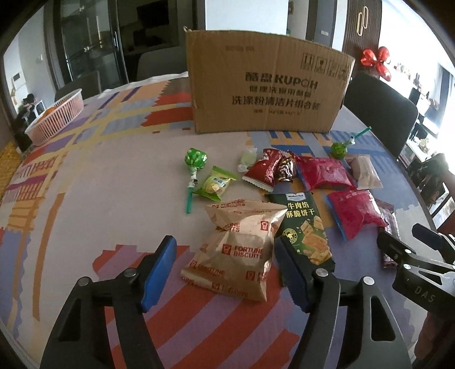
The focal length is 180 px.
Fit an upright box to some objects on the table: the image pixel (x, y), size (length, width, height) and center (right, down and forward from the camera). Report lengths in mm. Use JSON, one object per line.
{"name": "beige snack packet", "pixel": [235, 260], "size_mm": [70, 62, 39], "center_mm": [5, 45, 122]}
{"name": "red candy packet", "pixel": [261, 174], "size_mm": [50, 33, 19], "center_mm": [43, -18, 189]}
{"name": "brown wrapped candy", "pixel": [286, 169], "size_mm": [45, 21, 19], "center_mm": [68, -18, 189]}
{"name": "green lollipop", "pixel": [195, 159], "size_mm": [62, 22, 23], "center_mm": [-39, -6, 175]}

